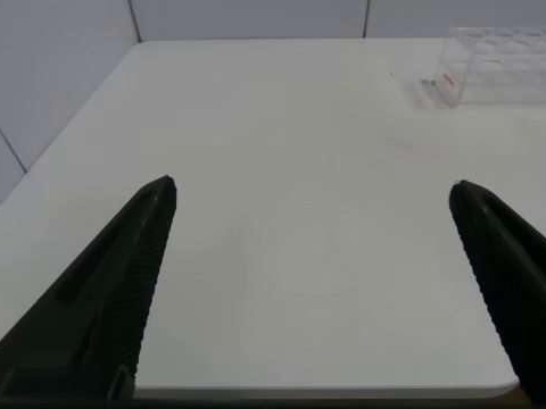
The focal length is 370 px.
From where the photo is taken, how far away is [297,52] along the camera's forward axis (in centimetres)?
58.2

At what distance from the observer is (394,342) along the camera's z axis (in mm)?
233

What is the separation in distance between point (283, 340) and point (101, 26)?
497 mm

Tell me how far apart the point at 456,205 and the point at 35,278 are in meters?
0.29

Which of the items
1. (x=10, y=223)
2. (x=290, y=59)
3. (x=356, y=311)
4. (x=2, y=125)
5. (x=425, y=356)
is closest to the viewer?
(x=425, y=356)

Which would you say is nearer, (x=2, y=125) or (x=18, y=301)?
(x=18, y=301)

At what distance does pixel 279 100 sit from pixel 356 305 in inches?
11.69

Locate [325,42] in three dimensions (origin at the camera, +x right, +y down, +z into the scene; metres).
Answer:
(0.089, -0.271, 0.610)

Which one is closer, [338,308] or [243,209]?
[338,308]

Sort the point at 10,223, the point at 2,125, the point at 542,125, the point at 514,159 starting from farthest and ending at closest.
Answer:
1. the point at 542,125
2. the point at 514,159
3. the point at 2,125
4. the point at 10,223

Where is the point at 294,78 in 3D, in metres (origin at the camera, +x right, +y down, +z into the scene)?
(0.030, -0.176, 0.512)

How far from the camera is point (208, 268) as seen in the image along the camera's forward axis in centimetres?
27.8

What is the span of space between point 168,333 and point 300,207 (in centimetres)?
14.9

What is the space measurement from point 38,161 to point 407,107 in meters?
0.42

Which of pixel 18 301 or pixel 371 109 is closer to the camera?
pixel 18 301

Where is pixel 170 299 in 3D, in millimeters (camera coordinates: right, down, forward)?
(-72, 67, 260)

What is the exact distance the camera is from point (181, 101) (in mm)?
470

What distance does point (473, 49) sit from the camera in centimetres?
42.7

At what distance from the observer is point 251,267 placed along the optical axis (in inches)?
10.95

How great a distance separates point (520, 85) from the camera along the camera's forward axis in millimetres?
464

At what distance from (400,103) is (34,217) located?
416mm

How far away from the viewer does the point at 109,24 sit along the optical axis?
1.741 ft

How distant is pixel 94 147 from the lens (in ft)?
1.31
